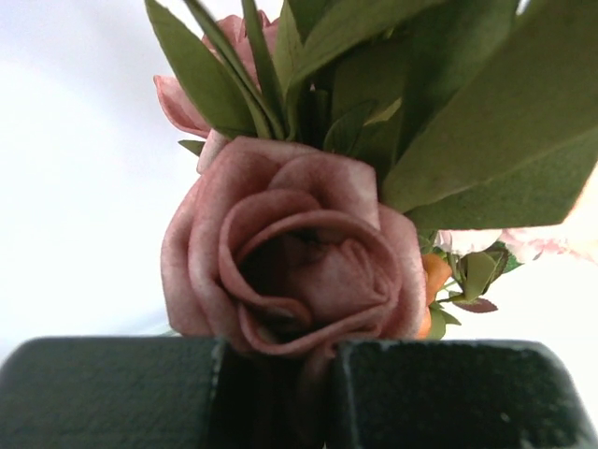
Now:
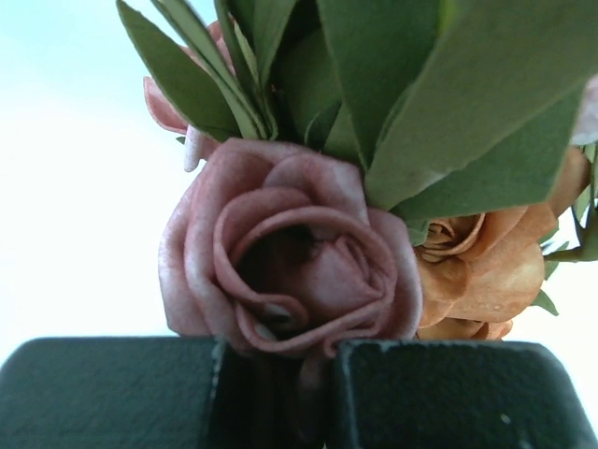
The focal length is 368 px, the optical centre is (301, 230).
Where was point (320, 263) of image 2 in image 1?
moved
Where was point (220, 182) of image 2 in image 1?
moved
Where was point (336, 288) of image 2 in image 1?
moved
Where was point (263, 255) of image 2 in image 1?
moved
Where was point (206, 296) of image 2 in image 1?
moved
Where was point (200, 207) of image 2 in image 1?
moved
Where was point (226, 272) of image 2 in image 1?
moved
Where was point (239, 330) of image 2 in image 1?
on the gripper
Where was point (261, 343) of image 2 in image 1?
on the gripper
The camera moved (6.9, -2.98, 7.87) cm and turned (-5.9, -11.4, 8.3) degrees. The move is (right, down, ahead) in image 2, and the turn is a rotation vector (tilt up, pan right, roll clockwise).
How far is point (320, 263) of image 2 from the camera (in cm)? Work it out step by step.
Same point in image 1: it moved, so can't triangulate
Depth by eye ≈ 8.0 cm
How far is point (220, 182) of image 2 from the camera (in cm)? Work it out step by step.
Same point in image 1: it moved, so can't triangulate
Depth by eye ≈ 8.5 cm
